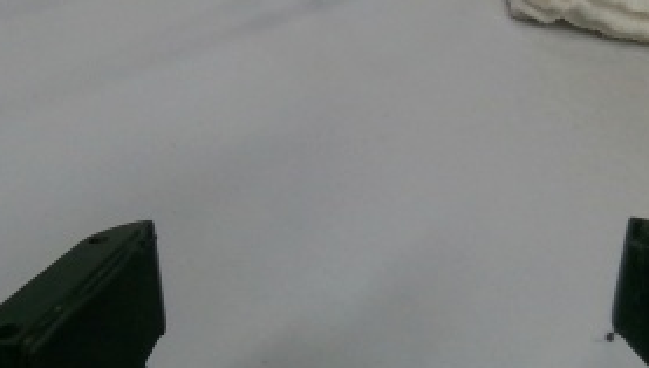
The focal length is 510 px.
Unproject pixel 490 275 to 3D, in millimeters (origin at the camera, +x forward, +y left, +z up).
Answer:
(159, -53, -29)

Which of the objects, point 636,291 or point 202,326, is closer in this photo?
point 636,291

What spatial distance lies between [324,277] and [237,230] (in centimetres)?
3.2

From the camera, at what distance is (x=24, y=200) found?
0.163m

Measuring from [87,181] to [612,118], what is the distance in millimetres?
208

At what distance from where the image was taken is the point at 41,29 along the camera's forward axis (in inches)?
8.65

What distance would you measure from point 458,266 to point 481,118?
7.4cm

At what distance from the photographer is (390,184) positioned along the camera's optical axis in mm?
180

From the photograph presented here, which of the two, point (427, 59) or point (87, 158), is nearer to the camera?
point (87, 158)

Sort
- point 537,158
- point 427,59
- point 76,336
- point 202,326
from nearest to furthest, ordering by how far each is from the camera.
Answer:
1. point 76,336
2. point 202,326
3. point 537,158
4. point 427,59

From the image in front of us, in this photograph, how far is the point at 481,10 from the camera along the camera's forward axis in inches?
10.34

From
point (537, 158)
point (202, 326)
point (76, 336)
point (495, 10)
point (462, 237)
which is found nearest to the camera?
point (76, 336)

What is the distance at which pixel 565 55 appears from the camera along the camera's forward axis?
24.4 centimetres

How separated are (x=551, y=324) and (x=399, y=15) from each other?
6.50 inches

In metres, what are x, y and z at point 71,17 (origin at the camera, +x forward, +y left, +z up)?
(0.227, 0.110, 0.072)

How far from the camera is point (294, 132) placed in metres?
0.193

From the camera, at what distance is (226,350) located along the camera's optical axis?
5.35 inches

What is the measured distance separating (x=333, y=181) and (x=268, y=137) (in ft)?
0.103

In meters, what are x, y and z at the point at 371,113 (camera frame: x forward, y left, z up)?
(0.203, -0.019, 0.028)

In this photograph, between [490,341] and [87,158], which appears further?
[87,158]

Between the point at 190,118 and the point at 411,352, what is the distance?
0.116 m

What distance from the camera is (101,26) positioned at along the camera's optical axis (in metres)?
0.225

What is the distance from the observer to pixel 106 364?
0.075 m
